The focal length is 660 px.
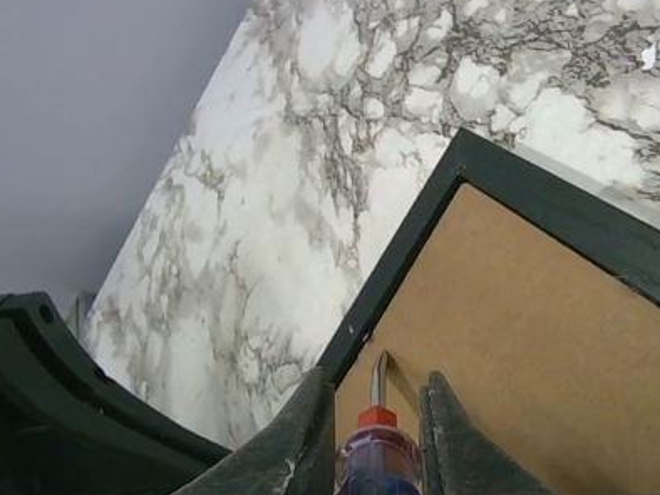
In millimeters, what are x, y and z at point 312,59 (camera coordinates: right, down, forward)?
(-10, -119, 432)

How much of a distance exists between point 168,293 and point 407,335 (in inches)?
11.74

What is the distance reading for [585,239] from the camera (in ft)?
0.602

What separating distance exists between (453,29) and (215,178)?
0.251 meters

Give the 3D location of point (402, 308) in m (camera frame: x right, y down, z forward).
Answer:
(0.028, 0.023, 0.246)

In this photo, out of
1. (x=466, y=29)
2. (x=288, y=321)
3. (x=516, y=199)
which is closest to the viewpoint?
(x=516, y=199)

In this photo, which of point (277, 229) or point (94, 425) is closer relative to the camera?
point (94, 425)

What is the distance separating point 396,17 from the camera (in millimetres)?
355

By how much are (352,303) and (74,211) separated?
0.485 meters

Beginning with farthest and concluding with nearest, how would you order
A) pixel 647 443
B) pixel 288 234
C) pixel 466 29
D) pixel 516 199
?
pixel 288 234 > pixel 466 29 > pixel 516 199 > pixel 647 443

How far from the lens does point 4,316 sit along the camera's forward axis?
256mm

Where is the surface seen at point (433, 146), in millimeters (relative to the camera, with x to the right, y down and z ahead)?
(44, -43, 280)

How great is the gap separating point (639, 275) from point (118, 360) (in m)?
0.460

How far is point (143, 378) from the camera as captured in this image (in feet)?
1.559

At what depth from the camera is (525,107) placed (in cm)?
23.8

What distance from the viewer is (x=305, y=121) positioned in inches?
15.92

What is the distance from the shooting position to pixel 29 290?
71.5cm

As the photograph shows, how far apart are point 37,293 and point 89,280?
0.479 m

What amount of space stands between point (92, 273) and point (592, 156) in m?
0.620

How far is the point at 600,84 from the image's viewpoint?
0.211 metres

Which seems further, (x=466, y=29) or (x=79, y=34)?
(x=79, y=34)

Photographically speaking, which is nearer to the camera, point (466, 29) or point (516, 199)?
point (516, 199)

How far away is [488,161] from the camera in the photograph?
0.773 feet
